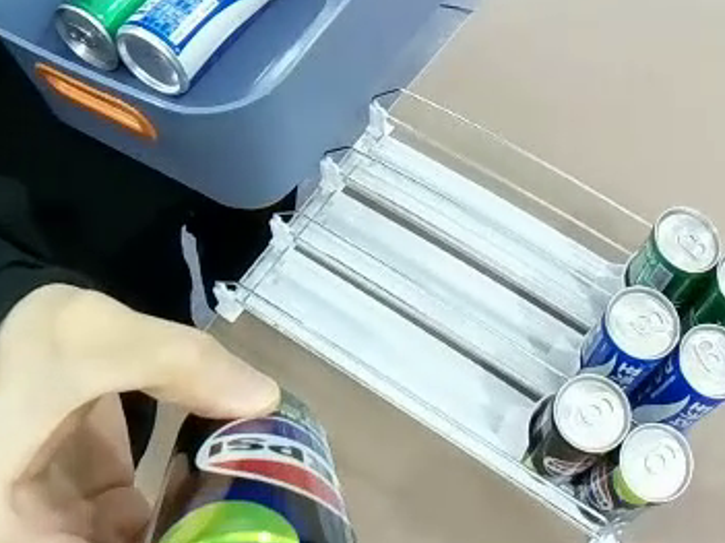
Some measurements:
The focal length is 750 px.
Q1. Quick one: the point at (602, 139) or the point at (676, 535), which is farther out from the camera? Tell me briefly.
A1. Farther: the point at (602, 139)

Q2. From where this photo was taken, how far away is the point at (436, 139)? No need to be exact. Answer in a sentence.
A2. It's 70 cm away.

Q3. How far from the point at (536, 283) is the point at (436, 139)? No need to be exact. Tell me briefly.
A3. Around 17 cm.

Q4. Where along the depth axis is the point at (717, 211), counting from the camera? No need to be exact. Tell me briefly.
A4. 67 cm.

